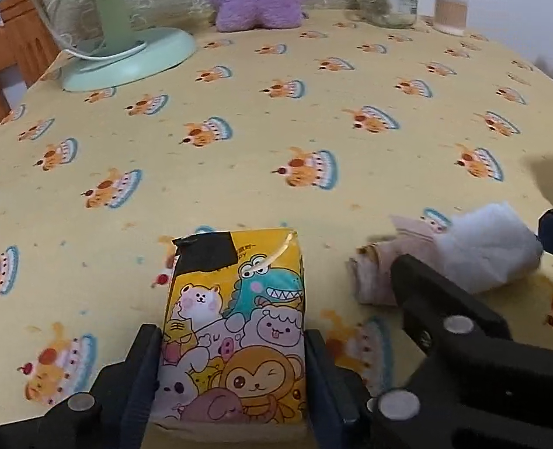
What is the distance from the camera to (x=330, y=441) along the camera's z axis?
0.073 metres

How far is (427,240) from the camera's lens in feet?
0.478

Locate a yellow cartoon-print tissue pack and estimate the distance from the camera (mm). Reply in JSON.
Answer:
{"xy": [237, 331], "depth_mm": 107}

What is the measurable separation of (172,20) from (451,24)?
1.464 feet

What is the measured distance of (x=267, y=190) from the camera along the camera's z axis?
0.195 metres

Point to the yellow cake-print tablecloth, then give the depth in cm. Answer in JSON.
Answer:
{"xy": [281, 115], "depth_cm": 25.6}

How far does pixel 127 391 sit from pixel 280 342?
4.7cm

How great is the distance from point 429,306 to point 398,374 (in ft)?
0.137

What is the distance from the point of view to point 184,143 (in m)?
0.233

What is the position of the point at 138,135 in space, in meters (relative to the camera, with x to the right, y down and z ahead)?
(-0.101, -0.067, 0.248)

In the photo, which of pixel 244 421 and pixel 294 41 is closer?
pixel 244 421

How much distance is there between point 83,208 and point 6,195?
0.083m

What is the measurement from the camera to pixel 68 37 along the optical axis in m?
0.479

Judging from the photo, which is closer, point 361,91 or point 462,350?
point 462,350

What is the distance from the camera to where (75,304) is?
144 millimetres

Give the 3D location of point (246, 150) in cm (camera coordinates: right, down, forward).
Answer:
(-1.8, -4.6, 22.3)

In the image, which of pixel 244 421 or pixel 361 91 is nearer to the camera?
pixel 244 421

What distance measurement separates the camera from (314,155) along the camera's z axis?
0.712 ft

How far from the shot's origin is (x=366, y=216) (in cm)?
17.9
